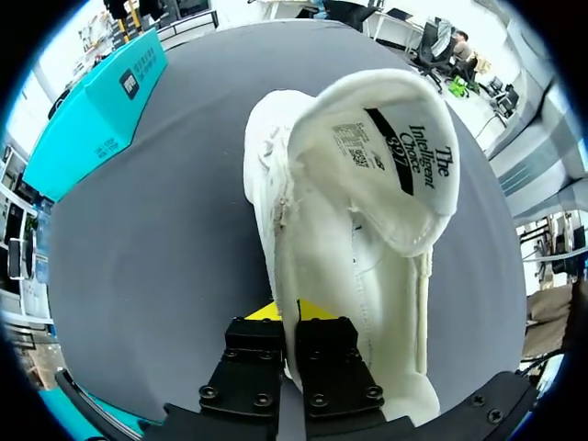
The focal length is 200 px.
Of the pair point x=198, y=254 and point x=152, y=107, the one farther out is point x=152, y=107.
Relative to the camera, point x=168, y=104 sits at a depth of 9.3 inches.
The range from the camera to point x=339, y=247 is 5.9 inches.
The depth of point x=166, y=288 is 6.1 inches.
The range from the camera to point x=158, y=154 is 7.9 inches.
Point x=269, y=354 appears at a camera distance of 2.7 inches.
The estimated distance from point x=198, y=254 to point x=269, y=354 is 5.0 inches.
